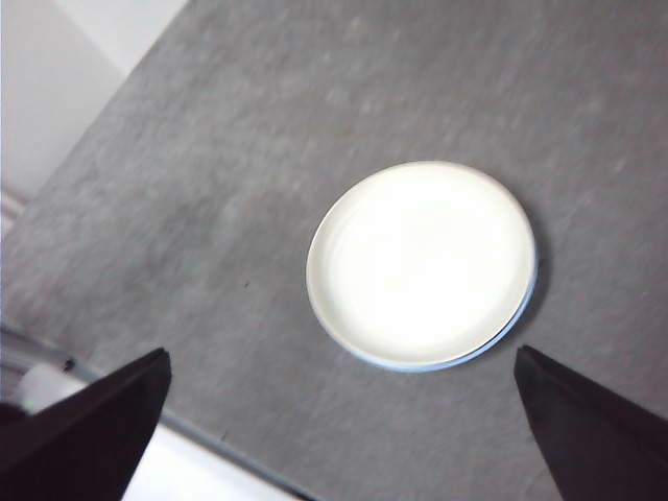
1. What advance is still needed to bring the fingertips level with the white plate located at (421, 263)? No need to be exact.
12 in
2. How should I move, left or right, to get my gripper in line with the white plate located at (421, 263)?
right
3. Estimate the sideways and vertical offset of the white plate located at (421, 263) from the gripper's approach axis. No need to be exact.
right 3 in / down 4 in
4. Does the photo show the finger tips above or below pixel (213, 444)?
above
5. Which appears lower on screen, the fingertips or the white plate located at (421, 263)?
the fingertips
